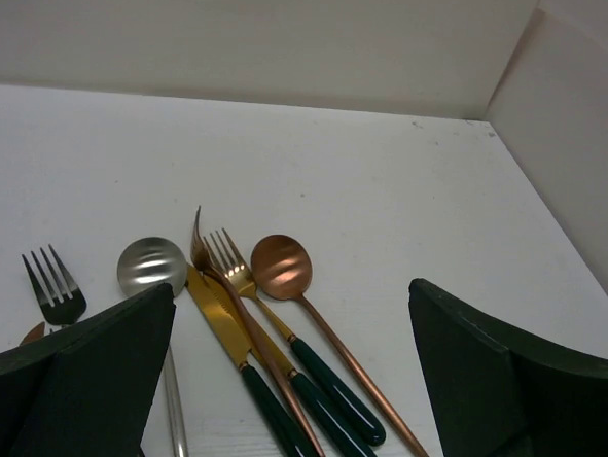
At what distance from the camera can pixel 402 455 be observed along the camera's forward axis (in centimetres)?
24.1

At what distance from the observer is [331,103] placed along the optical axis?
1.754 ft

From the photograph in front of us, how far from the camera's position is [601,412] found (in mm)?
52

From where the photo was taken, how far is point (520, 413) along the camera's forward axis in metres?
0.072

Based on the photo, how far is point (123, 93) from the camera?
1.638 ft

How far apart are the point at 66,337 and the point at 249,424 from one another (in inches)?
7.06

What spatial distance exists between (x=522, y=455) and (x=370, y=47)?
0.488 m

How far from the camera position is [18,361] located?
0.078 m

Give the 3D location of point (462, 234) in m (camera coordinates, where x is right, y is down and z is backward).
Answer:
(0.152, 0.005, -0.388)

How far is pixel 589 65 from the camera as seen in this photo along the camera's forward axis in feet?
1.297

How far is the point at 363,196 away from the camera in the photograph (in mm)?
410

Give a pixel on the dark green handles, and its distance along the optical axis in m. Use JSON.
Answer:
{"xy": [283, 441], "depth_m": 0.235}

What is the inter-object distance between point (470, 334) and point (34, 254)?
12.83 inches

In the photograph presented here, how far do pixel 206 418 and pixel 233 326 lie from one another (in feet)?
0.206

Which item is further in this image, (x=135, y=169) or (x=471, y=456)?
(x=135, y=169)

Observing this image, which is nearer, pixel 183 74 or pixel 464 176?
pixel 464 176

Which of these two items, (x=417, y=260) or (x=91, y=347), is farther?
(x=417, y=260)

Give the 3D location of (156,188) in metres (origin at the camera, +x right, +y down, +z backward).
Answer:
(-0.138, -0.037, -0.381)
